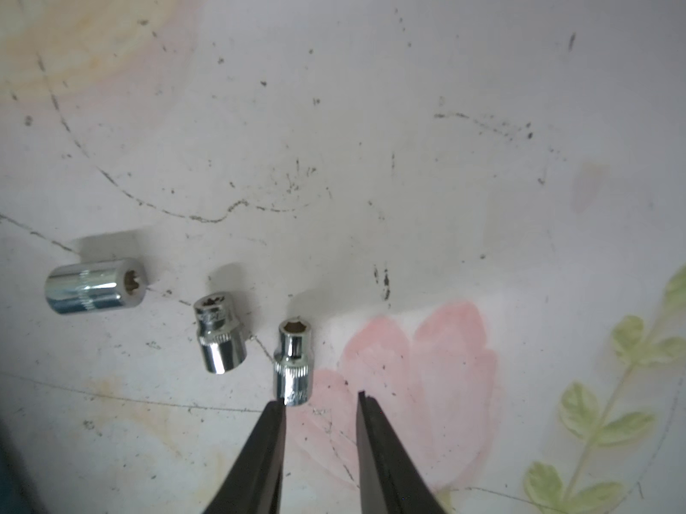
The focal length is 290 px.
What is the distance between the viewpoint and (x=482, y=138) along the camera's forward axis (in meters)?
0.114

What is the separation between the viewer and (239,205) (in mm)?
109

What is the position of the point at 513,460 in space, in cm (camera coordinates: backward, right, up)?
(-15.7, 8.6, -9.7)

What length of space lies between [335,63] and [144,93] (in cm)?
6.8

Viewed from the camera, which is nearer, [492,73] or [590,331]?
[492,73]

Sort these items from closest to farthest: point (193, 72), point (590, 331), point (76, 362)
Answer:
point (193, 72) → point (76, 362) → point (590, 331)

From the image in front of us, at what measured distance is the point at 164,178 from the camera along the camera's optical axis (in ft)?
0.337

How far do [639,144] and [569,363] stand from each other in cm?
9.1

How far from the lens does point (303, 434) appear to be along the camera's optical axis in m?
0.139

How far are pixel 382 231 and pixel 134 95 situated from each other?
10.2cm

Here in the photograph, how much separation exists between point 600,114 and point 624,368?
11.0 cm

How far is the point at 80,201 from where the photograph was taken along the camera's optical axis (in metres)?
0.101

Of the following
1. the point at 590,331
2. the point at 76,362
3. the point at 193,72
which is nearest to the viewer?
the point at 193,72

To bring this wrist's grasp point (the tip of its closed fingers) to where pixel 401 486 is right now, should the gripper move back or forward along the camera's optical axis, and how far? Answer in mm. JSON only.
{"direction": "back", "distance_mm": 33}

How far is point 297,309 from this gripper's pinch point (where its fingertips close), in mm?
41

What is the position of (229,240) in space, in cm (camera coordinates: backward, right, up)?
(-11.2, -4.6, 0.6)

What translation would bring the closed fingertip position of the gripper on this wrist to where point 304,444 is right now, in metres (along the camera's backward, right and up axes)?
(-0.045, -0.011, -0.036)

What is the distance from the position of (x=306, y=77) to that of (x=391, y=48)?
0.102 ft

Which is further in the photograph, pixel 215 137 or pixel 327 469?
pixel 327 469

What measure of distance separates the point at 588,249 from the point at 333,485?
0.514 ft

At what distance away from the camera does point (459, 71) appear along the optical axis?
10.7cm

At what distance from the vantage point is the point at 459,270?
0.127 metres

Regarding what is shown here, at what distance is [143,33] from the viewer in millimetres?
91

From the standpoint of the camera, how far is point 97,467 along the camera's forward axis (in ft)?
0.427

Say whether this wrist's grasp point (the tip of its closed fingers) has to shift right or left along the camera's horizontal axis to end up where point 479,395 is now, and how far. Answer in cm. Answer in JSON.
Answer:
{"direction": "right", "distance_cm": 7.2}

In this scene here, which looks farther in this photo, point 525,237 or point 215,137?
point 525,237

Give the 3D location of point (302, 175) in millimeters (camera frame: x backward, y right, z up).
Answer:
(-109, -16, 29)
